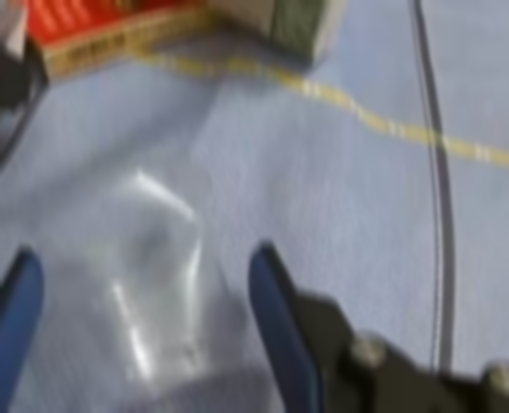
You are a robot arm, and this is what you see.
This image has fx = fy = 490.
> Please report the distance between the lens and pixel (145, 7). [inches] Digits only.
7.6
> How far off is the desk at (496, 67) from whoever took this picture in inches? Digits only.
9.2
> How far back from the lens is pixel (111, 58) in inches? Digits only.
7.5
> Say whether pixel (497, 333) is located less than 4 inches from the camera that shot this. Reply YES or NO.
NO
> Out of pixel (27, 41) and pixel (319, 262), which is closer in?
pixel (319, 262)
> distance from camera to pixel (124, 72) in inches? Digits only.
7.5
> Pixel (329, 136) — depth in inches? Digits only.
7.2
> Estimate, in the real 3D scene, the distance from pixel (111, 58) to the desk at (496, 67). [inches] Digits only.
7.8
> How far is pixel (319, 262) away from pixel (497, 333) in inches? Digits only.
2.8
